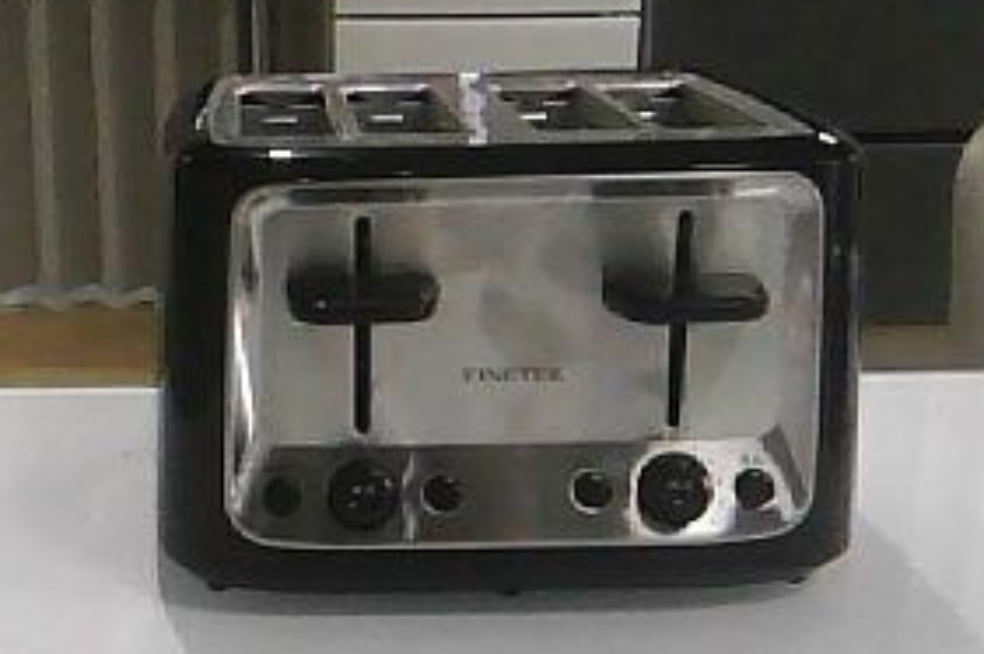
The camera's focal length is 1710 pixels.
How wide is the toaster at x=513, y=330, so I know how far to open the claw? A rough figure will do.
Approximately 25 centimetres.
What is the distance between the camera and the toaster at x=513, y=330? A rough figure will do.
Approximately 62 centimetres.
